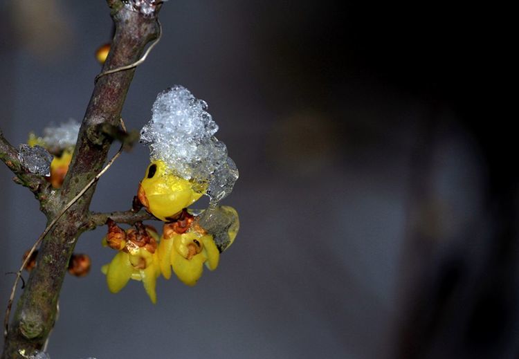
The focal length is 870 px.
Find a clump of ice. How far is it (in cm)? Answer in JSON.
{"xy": [189, 142], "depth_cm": 21.8}
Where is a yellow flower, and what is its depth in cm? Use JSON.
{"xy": [134, 261], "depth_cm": 22.3}
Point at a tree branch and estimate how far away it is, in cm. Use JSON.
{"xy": [118, 218], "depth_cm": 21.8}
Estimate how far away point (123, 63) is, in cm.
20.6
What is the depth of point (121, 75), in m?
0.21
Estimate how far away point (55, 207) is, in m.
0.21
